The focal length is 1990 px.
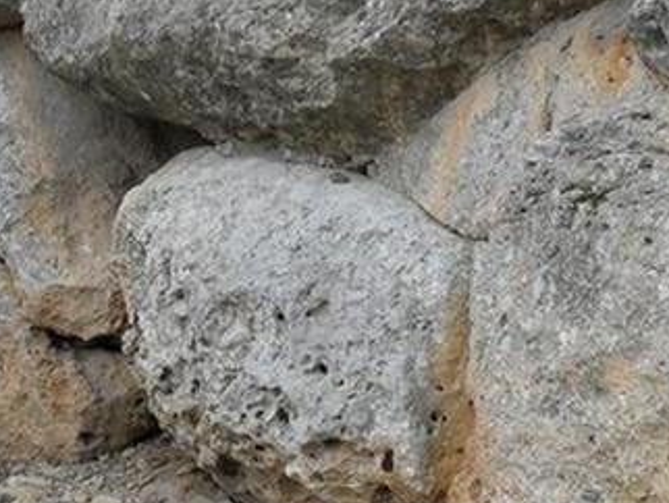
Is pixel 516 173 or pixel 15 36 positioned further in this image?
pixel 15 36

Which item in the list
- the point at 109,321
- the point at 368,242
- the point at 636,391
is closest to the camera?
the point at 636,391

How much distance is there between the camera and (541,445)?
3517mm

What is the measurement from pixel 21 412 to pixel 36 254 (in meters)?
0.39

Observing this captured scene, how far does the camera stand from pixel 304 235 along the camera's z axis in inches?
161

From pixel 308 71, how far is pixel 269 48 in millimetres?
98

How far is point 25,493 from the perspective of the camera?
4.72 m

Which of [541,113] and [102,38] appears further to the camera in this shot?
[102,38]

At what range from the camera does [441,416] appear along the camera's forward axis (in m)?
3.80

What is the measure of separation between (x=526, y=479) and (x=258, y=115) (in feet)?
3.73

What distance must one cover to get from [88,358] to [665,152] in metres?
2.01

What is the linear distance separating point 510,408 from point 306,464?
53 centimetres

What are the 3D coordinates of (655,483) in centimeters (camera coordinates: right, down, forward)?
(54, 39, 336)

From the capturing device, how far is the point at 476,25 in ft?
12.6

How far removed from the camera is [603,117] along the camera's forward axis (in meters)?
3.48

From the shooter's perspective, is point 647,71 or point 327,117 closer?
point 647,71

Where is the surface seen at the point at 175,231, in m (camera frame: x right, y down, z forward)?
(-0.34, -0.04, 4.34)

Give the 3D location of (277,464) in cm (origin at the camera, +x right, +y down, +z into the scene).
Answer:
(-11, 43, 403)

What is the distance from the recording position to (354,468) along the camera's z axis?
3.88m

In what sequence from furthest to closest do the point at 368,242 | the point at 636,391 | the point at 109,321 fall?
the point at 109,321 > the point at 368,242 > the point at 636,391

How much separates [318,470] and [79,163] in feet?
4.48

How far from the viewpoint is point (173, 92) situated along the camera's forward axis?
446 cm

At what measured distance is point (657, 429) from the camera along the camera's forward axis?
3340 mm
